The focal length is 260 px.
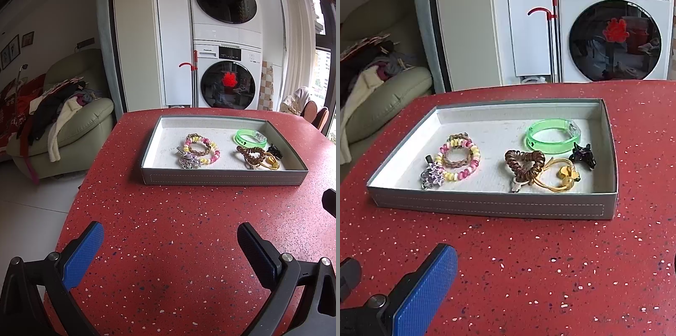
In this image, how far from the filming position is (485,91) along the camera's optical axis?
0.574 metres

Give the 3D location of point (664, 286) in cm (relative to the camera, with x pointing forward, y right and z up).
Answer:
(16.6, 12.2, -9.8)

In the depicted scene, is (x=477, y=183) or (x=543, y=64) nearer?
(x=477, y=183)

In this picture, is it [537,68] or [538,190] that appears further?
[537,68]

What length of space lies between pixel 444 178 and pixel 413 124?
0.783ft

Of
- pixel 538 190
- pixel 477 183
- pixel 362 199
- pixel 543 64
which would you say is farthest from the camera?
pixel 543 64

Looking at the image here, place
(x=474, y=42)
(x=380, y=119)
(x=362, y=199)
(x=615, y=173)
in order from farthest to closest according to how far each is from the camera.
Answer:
1. (x=474, y=42)
2. (x=380, y=119)
3. (x=362, y=199)
4. (x=615, y=173)

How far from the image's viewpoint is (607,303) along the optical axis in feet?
0.557

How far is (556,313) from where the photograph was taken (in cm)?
17.4

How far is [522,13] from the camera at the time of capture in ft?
3.938

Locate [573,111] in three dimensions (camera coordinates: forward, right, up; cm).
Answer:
(39.1, 10.1, 8.9)

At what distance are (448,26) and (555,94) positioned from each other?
821 millimetres

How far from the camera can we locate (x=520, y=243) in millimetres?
235

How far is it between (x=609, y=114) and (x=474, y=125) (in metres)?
0.228

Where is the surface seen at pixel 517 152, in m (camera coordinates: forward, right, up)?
(0.324, 0.011, 0.019)

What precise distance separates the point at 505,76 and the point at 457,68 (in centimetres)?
23.8

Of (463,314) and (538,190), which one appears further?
(538,190)

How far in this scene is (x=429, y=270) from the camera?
8.8 centimetres

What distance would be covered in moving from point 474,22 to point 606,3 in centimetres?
65.6

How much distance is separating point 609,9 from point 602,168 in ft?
3.808

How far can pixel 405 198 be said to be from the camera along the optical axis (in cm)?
28.1

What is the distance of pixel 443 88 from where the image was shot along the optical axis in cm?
124.4

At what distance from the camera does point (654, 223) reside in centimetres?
21.8
